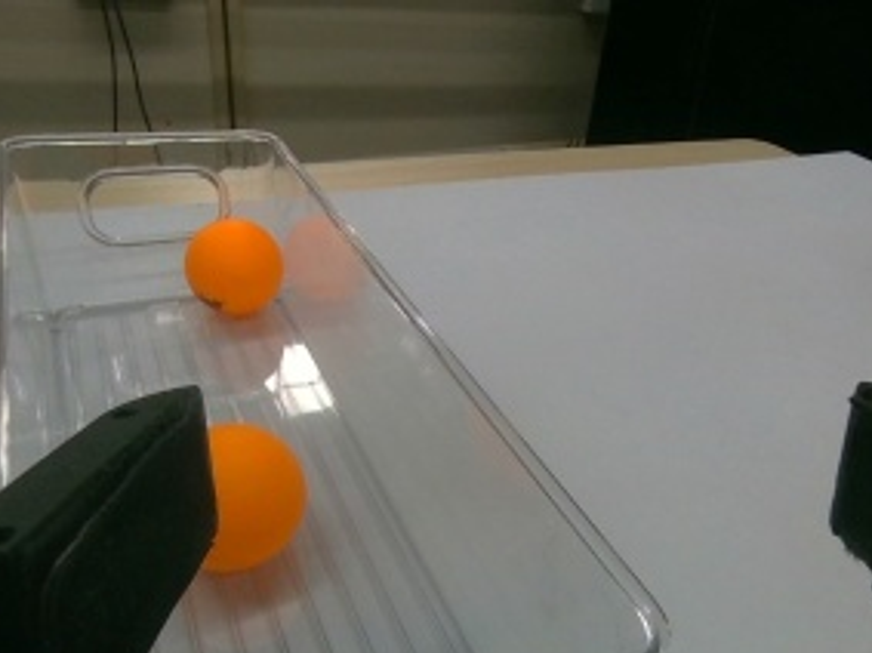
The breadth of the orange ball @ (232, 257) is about 3.8 cm.
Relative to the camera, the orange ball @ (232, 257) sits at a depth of 27.0 cm.
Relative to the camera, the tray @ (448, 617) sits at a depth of 19.1 cm.
